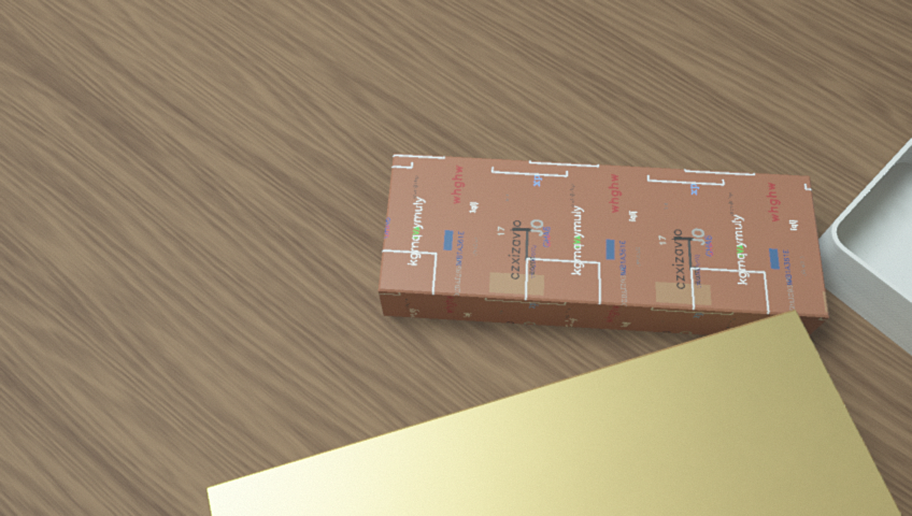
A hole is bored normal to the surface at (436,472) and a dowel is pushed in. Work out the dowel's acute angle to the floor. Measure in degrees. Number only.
90

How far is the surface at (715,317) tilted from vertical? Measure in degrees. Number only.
0

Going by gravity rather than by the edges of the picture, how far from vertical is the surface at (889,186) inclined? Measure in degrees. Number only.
90

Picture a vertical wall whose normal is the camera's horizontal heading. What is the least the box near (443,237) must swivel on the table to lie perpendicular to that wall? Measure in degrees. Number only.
86

